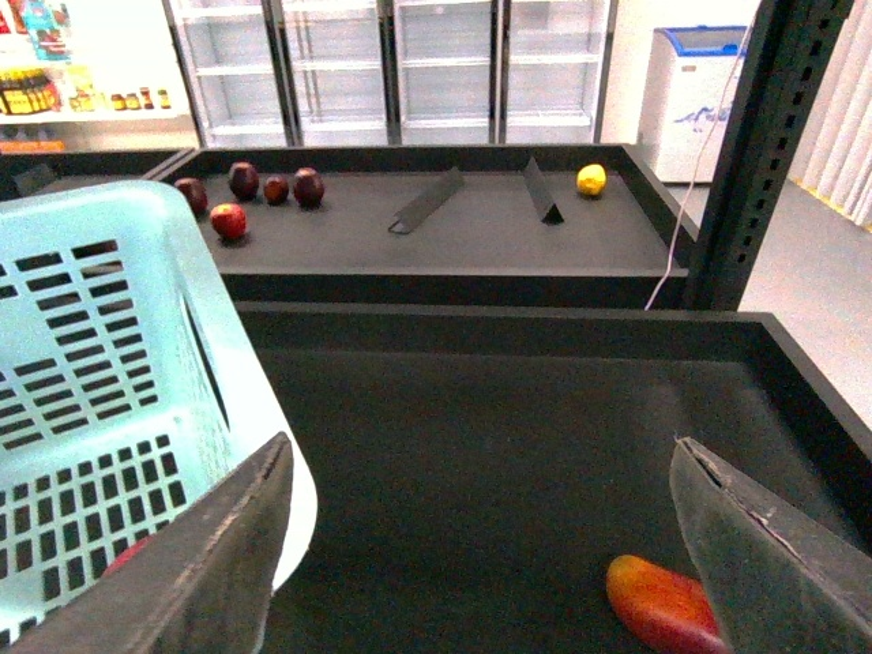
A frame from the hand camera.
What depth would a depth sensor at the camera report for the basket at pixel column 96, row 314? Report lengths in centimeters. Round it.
37

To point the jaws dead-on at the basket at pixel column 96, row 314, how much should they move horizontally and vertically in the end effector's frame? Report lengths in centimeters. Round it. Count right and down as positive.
(-24, 10)

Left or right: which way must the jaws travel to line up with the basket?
left

